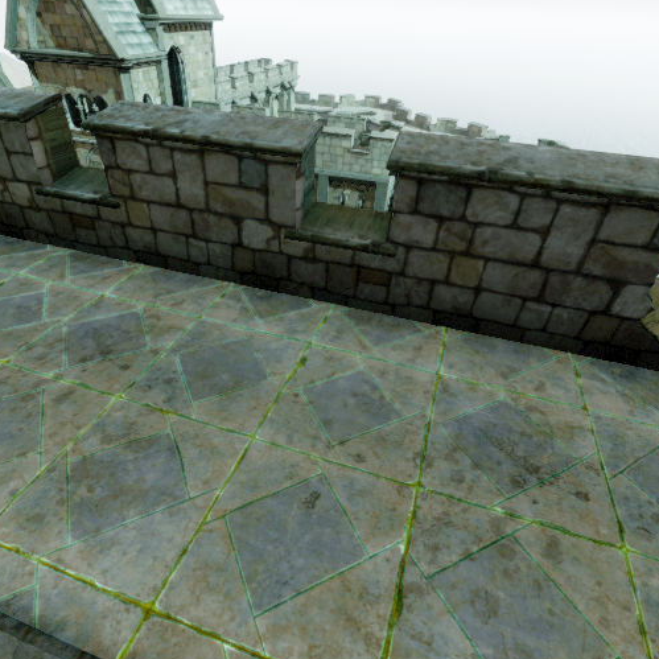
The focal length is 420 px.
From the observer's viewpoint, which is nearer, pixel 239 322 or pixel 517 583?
pixel 517 583

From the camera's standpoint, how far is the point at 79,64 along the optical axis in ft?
64.1

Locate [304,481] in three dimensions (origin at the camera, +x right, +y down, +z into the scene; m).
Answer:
(-0.18, 1.04, 2.98)

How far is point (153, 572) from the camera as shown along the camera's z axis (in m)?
2.45

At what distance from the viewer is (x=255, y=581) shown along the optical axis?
2.47 m

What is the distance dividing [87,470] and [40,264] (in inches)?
129

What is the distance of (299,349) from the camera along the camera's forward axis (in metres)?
4.06

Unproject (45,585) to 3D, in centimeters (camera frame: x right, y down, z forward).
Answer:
(-158, 142, 235)

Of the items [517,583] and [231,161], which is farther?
[231,161]

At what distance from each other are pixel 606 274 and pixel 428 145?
6.25ft

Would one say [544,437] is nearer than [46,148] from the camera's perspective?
Yes

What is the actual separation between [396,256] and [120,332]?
2822 millimetres

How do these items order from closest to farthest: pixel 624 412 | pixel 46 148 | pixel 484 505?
pixel 484 505, pixel 624 412, pixel 46 148

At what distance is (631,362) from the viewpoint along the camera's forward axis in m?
4.20

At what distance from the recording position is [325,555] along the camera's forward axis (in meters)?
2.61

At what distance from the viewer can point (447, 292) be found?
426 centimetres

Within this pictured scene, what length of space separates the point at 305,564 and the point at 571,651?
1436mm

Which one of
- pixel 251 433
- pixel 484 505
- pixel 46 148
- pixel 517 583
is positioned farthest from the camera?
pixel 46 148

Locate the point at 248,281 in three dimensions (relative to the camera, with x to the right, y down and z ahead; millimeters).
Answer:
(-941, -562, 4826)

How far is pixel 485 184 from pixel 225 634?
11.8 ft

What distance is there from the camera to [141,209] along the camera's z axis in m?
4.62

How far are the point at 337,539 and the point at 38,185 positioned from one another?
5.10m

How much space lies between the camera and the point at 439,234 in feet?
12.9
